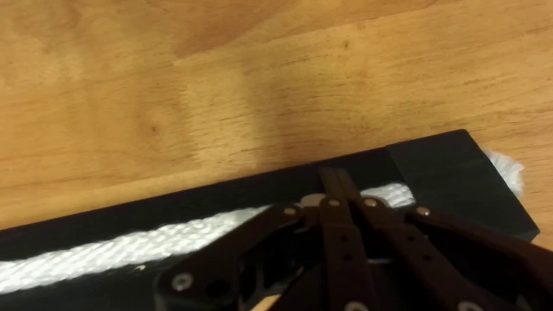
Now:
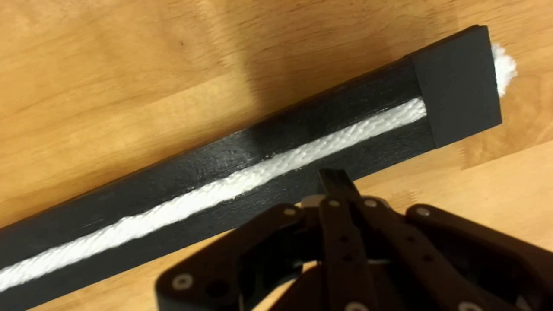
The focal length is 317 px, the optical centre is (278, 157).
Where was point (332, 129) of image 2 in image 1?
hidden
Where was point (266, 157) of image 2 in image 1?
hidden
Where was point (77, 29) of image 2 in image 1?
[48, 97]
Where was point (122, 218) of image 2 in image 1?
out of view
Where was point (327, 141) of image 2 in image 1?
hidden
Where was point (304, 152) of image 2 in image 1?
hidden
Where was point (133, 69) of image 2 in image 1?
[93, 147]
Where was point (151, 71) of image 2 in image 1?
[112, 153]
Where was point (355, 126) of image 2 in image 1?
hidden
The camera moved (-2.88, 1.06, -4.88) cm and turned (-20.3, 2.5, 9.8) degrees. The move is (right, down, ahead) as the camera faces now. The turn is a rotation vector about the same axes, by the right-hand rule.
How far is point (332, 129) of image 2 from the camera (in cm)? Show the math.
In image 1: hidden, so can't triangulate
Depth ≈ 21.8 cm
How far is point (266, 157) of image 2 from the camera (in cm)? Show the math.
In image 1: hidden, so can't triangulate
Depth ≈ 22.2 cm
